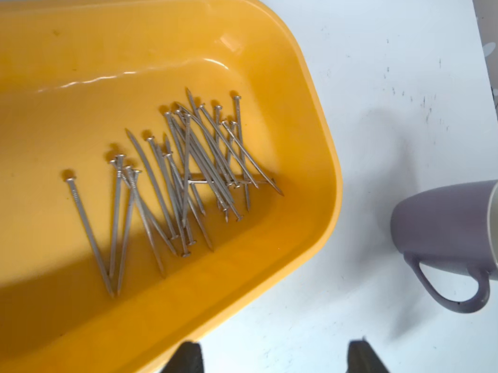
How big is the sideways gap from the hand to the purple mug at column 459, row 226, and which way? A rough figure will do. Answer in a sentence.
The arm's lateral step to align the jaws with the purple mug at column 459, row 226 is 16 centimeters right.
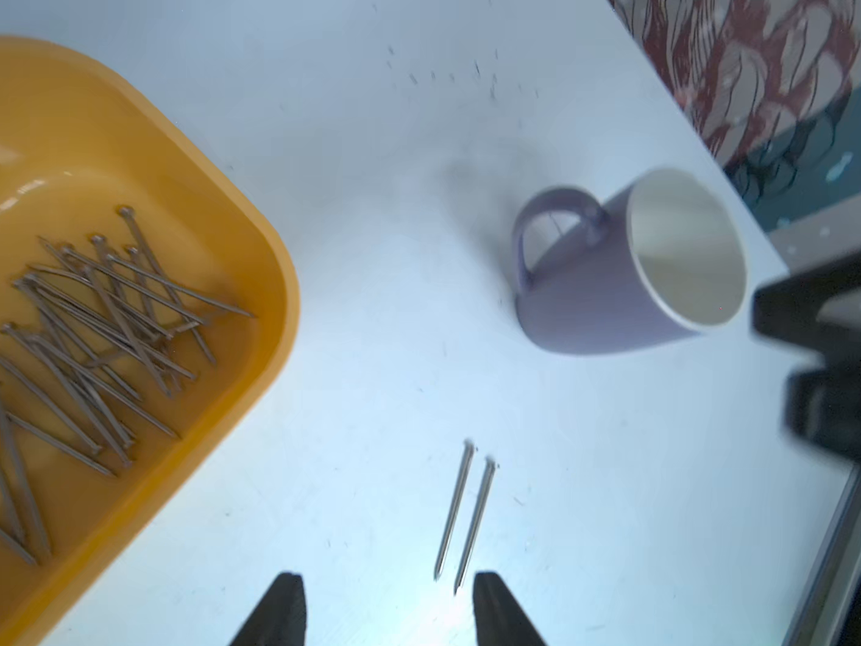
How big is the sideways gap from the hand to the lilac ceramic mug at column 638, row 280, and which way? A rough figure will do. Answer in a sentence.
The arm's lateral step to align the jaws with the lilac ceramic mug at column 638, row 280 is 11 centimeters right.
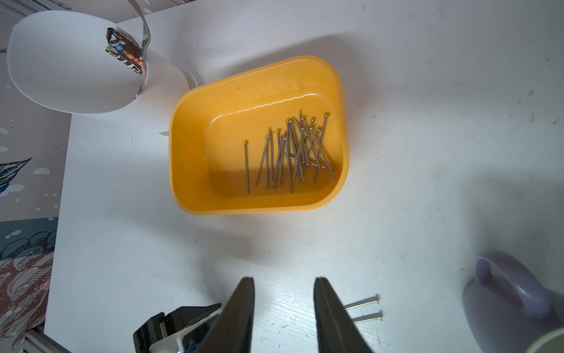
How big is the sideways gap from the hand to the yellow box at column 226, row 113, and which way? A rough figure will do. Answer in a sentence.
The arm's lateral step to align the jaws with the yellow box at column 226, row 113 is 10 centimeters left.
